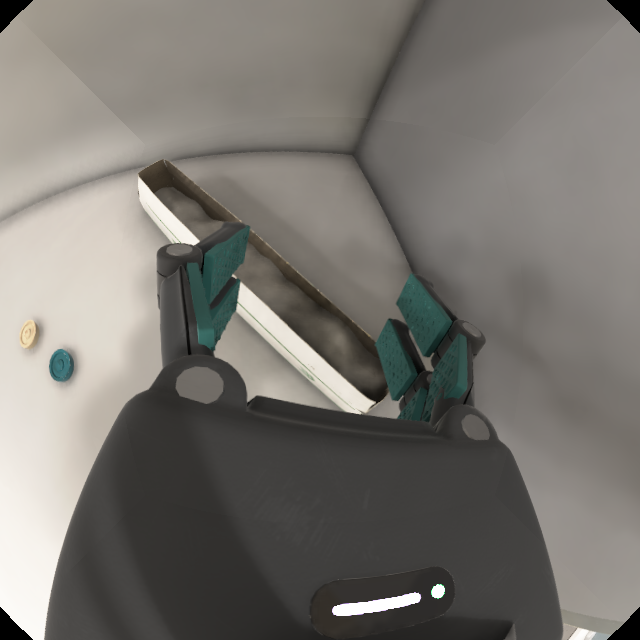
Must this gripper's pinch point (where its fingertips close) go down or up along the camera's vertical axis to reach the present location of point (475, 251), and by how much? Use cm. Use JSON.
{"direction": "up", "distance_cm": 4.9}

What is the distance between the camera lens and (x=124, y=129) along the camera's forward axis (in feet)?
0.611

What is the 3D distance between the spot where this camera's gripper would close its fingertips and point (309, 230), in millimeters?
159

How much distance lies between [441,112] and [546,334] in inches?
8.61

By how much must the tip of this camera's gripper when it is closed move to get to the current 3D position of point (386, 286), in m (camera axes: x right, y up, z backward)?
(0.069, 0.025, -0.131)

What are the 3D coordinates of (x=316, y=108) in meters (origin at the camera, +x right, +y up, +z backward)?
(-0.004, 0.269, -0.253)

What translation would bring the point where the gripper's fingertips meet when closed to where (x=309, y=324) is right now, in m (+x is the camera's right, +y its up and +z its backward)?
(-0.008, -0.013, -0.069)

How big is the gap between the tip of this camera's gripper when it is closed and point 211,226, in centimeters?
15.7

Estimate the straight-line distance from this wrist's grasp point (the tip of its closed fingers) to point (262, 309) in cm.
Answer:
5.9

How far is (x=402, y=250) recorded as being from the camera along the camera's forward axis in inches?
11.44

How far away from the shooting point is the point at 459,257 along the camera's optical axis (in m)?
0.210

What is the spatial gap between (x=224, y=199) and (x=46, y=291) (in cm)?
23.2

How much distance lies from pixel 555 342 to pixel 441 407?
0.494 ft

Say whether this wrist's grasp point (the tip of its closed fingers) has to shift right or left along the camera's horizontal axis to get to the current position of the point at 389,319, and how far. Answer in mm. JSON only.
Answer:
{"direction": "right", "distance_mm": 40}

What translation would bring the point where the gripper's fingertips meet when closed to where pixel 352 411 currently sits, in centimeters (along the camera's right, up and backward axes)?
(2.5, -8.0, -6.0)

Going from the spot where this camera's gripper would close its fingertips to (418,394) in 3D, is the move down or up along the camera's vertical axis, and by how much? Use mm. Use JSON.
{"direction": "down", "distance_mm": 41}

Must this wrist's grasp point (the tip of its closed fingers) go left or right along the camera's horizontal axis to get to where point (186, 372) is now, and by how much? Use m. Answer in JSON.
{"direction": "left", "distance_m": 0.022}

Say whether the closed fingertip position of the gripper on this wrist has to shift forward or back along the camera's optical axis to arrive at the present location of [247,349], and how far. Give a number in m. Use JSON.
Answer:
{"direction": "forward", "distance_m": 0.075}

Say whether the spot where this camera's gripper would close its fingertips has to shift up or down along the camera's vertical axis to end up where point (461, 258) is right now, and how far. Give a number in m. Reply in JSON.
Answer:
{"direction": "up", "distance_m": 0.046}

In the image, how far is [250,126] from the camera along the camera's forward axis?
0.257 m
